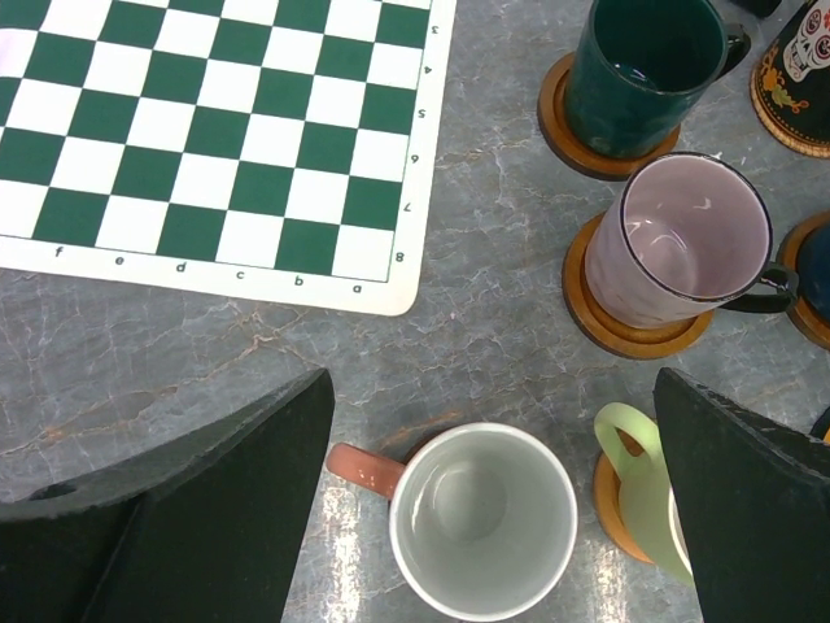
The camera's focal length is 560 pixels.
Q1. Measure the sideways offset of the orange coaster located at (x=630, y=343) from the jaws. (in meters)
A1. Right: 0.089 m

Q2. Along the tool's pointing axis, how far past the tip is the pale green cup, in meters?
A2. 0.026 m

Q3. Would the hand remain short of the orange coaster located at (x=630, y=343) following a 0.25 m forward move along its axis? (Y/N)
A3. N

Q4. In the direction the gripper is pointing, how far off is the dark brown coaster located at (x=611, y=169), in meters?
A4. 0.257 m

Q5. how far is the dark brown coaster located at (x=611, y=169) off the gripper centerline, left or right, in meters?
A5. Right: 0.083 m

